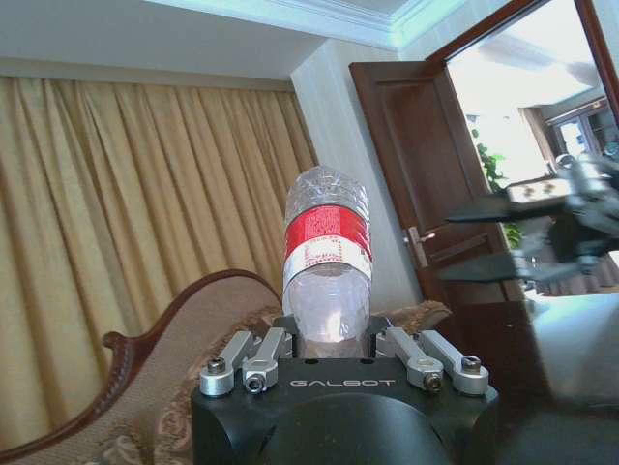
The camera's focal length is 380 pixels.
Question: camera to the point at 141,289 distance pls
Reply in plain English.
Answer: It's roughly 6.9 feet from the lens.

Question: How far off is the point at 29,24 from whoever took this picture? Reply in plain English.
Answer: 5.1 feet.

Question: How much farther into the scene does the point at 29,311 lie than the point at 144,372? Reply in plain English.
Answer: My estimate is 0.8 feet.

Question: How far does the camera sit from the point at 178,278? Reply in plain English.
Answer: Maybe 7.4 feet.

Question: What is the depth value of the point at 263,161? Reply in plain English.
Answer: About 9.3 feet from the camera.

Question: The point at 154,106 — depth? Reply in plain English.
Answer: It's about 7.9 feet away.

Question: Please compute the straight-line distance between the point at 178,278 and the point at 29,311. Reply in plain English.
Answer: About 2.4 feet, straight-line.

